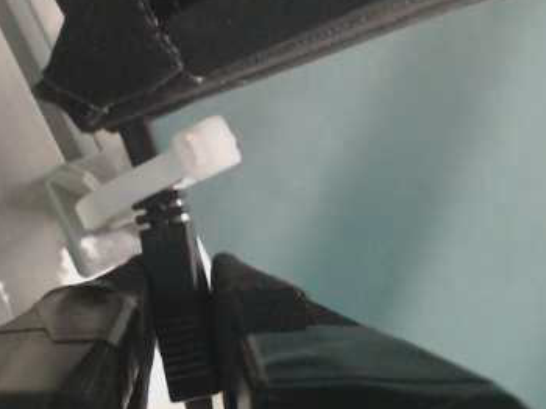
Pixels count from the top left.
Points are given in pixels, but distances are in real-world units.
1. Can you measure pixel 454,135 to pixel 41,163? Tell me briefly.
Around 5.0 in, point to point.
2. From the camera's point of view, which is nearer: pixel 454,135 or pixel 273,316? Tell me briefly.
Closer: pixel 273,316
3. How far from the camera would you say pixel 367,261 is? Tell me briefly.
9.4 in or so.
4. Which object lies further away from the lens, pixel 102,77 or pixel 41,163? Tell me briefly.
Farther: pixel 41,163
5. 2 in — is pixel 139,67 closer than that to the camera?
No
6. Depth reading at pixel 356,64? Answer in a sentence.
It's about 9.9 in away.
